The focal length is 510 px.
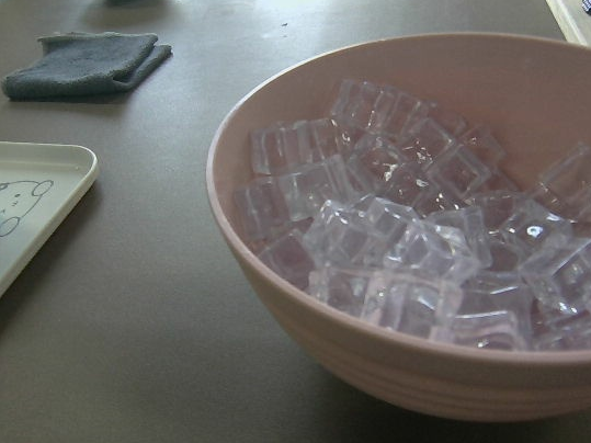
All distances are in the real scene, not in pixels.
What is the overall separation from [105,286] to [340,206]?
15.5cm

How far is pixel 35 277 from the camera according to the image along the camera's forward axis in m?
0.295

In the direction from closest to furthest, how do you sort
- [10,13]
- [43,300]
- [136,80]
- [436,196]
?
[436,196] → [43,300] → [136,80] → [10,13]

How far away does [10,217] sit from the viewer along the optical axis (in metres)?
0.337

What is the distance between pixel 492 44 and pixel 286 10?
382mm

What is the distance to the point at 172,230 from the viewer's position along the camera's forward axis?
1.042 feet

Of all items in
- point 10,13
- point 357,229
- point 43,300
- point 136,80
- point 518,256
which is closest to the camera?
point 357,229

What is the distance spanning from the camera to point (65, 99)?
471mm

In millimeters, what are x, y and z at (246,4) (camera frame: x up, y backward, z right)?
(261, -622, -60)

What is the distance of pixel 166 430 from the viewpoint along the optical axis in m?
0.218

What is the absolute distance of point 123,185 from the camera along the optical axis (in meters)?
0.359

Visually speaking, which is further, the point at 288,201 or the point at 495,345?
the point at 288,201

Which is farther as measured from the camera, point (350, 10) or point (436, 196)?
point (350, 10)

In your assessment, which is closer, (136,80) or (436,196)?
(436,196)

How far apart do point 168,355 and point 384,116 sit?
163 millimetres

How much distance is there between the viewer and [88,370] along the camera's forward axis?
0.801ft

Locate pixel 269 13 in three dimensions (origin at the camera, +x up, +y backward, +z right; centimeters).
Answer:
(23.9, -59.3, -3.0)

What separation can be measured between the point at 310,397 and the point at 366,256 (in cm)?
8.0

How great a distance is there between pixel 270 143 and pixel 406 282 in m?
0.106

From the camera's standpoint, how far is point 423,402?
0.156 meters

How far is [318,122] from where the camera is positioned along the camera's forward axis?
25.8cm

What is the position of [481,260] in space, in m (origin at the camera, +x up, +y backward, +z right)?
(-0.015, -0.198, 0.072)

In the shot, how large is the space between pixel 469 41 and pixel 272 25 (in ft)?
1.120
